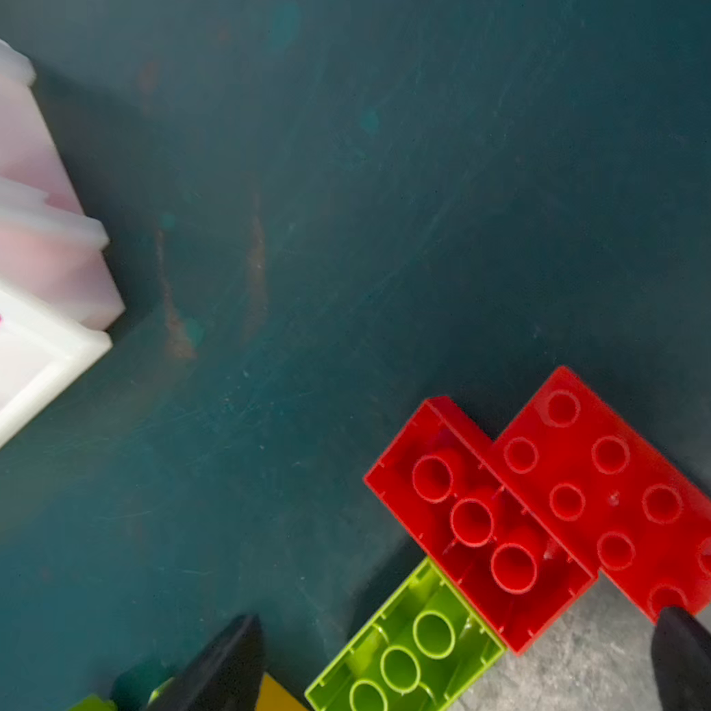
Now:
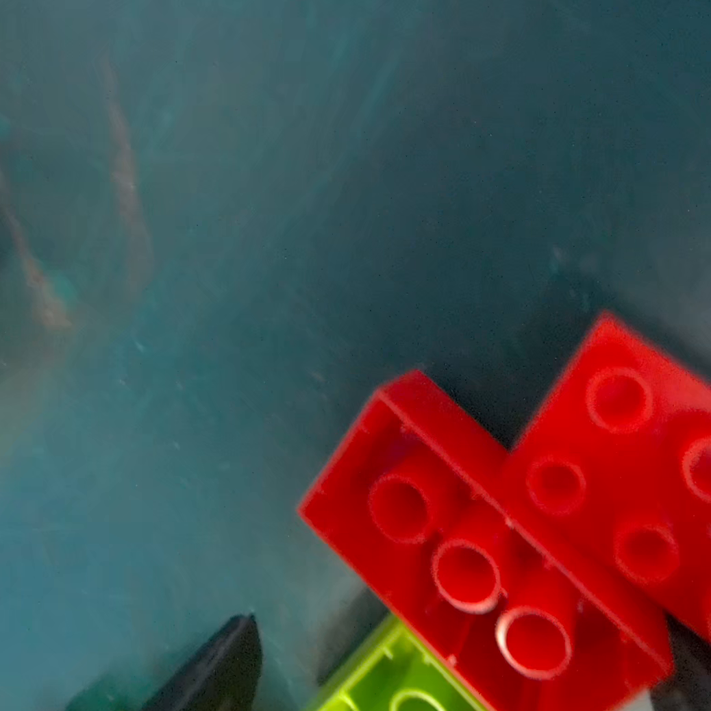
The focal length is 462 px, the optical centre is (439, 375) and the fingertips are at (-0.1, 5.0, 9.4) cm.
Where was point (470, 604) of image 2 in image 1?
[474, 543]
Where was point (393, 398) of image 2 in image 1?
[434, 405]
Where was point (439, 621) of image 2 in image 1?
[453, 557]
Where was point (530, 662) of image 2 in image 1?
[510, 583]
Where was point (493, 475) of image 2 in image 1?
[490, 454]
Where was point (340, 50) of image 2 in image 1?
[412, 199]
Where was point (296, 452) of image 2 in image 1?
[352, 453]
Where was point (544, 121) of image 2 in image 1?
[531, 252]
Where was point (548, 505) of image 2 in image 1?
[516, 467]
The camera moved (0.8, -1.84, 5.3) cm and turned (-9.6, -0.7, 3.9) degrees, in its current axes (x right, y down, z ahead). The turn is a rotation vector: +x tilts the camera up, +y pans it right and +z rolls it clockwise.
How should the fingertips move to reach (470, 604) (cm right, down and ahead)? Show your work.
Match in image 1: (474, 543)
Lens distortion: small
With the camera's turn undone = (474, 543) rotated by (9.6, 0.7, -3.9) degrees = (486, 457)
Parallax in y = 457 - 604 = -147 px
Pixels from centre = 457 - 375 = 82 px
Depth = (focal length * move down - pixels from centre * move ahead) / parallax = (462 * (-1.84) - 82 * 5.3) / (-147) = (-850.08 - 434.6) / (-147) = -1284.68 / (-147) = 8.7 cm
Right of the camera ≈ 0.6 cm
Down from the camera ≈ 4.1 cm
Offset = (right, down, depth) - fingertips = (0.6, 4.1, 8.7) - (-0.1, 5.0, 9.4) = (0.7, -0.9, -0.7) cm
If I closed now, would that point be between the fingertips? maybe
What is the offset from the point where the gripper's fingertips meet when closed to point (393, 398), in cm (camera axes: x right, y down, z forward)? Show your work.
Match in image 1: (434, 405)
Lens distortion: small
With the camera's turn undone = (434, 405) rotated by (9.6, 0.7, -3.9) degrees = (439, 328)
Parallax in y = 328 - 398 = -70 px
Pixels from centre = 328 - 375 = -47 px
Depth = (focal length * move down - pixels from centre * move ahead) / parallax = (462 * (-1.84) - (-47) * 5.3) / (-70) = (-850.08 - (-249.1)) / (-70) = -600.98 / (-70) = 8.6 cm
Right of the camera = (x - centre x) * depth / focal length = (393 - 439) * 8.6 / 462 = -0.9 cm
Down from the camera = (y - centre y) * depth / focal length = (398 - 375) * 8.6 / 462 = 0.4 cm
Offset = (right, down, depth) - fingertips = (-0.9, 0.4, 8.6) - (-0.1, 5.0, 9.4) = (-0.8, -4.6, -0.8) cm
If I closed now, would that point be between the fingertips? no
